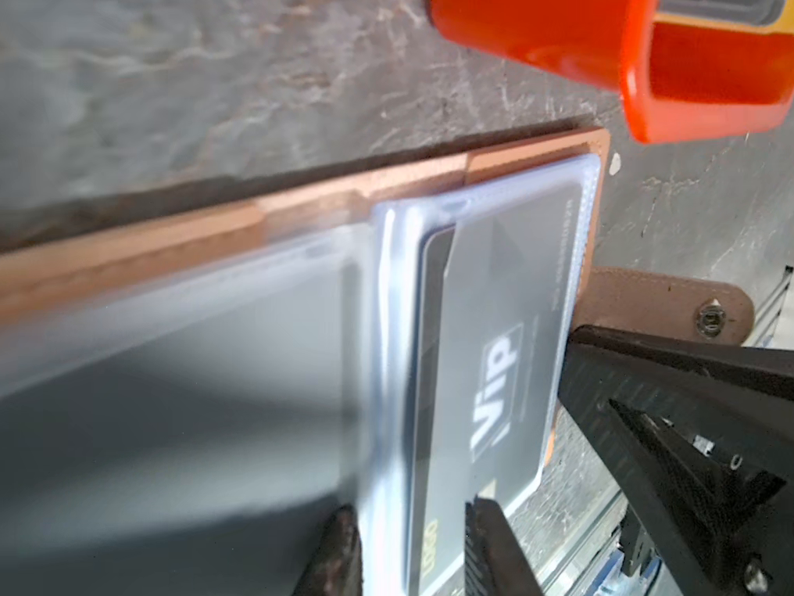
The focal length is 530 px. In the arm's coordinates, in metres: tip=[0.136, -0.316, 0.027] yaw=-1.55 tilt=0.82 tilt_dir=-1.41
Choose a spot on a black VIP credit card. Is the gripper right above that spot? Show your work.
Black VIP credit card: at (505, 325)
Spot straight below the gripper: (373, 512)
Error right in the image ≈ 0.039 m
Error up in the image ≈ 0.023 m
Image right, in the arm's axes = (cos(yaw), sin(yaw)) = (cos(-1.55), sin(-1.55)) = (0.021, -1.000)
Image up, in the arm's axes = (-sin(yaw), cos(yaw)) = (1.000, 0.021)
Move = error right × image right + error up × image up = 0.039 × (0.021, -1.000) + 0.023 × (1.000, 0.021) = (0.024, -0.039) m
Target = tip + move = (0.136, -0.316) + (0.024, -0.039) = (0.160, -0.355) m
Distance to move = √(0.024² + (-0.039)²) = 0.046 m
Lined up (within 0.02 m)? 0.046 ≥ 0.02, so no
